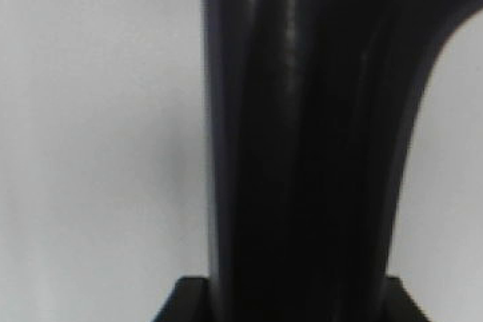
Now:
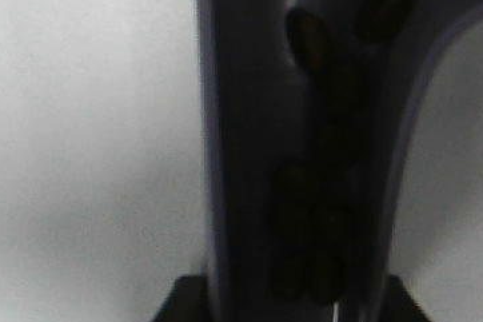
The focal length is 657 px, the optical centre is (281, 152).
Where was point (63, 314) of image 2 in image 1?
[125, 262]
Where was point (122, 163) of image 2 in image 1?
[172, 152]
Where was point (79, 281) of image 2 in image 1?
[138, 236]
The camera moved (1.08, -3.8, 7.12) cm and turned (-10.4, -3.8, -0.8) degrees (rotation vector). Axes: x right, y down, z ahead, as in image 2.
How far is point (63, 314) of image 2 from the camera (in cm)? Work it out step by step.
Match in image 1: (125, 262)
Lens distortion: small
Without the rotation = (125, 262) rotated by (10.4, 3.8, 0.8) degrees = (172, 139)
Shift in y = 139 - 314 = -175 px
Pixels from centre = 139 - 152 = -13 px
Depth = (focal length * move down - pixels from centre * move ahead) / shift = (657 * (-3.8) - (-13) * 7.12) / (-175) = (-2496.6 - (-92.56)) / (-175) = -2404.04 / (-175) = 13.7 cm
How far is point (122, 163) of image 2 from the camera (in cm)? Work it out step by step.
Match in image 1: (172, 152)
Lens distortion: small
Without the rotation = (172, 152) rotated by (10.4, 3.8, 0.8) degrees = (216, 31)
Shift in y = 31 - 163 = -132 px
Pixels from centre = 31 - 152 = -121 px
Depth = (focal length * move down - pixels from centre * move ahead) / shift = (657 * (-3.8) - (-121) * 7.12) / (-132) = (-2496.6 - (-861.52)) / (-132) = -1635.08 / (-132) = 12.4 cm
